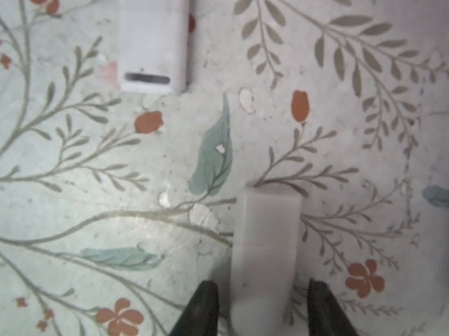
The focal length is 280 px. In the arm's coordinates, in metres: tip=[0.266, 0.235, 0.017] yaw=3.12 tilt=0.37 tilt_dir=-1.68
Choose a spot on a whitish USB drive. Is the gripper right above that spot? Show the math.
Whitish USB drive: pixel (266, 238)
Going straight down, the gripper lands at: (264, 299)
Gap right in the picture ≈ 0.001 m
Gap up in the picture ≈ 0.022 m
Picture right, in the arm's axes = (cos(yaw), sin(yaw)) = (cos(3.12), sin(3.12)) = (-1.000, 0.022)
Picture up, in the arm's axes = (-sin(yaw), cos(yaw)) = (-0.022, -1.000)
Move = gap right · picture right + gap up · picture up = 0.001 · (-1.000, 0.022) + 0.022 · (-0.022, -1.000) = (-0.001, -0.022) m
Goal = tip + move = (0.266, 0.235) + (-0.001, -0.022) = (0.265, 0.213) m
Distance to move = √((-0.001)² + (-0.022)²) = 0.022 m
Lined up (within 0.02 m)? 0.022 ≥ 0.02, so no
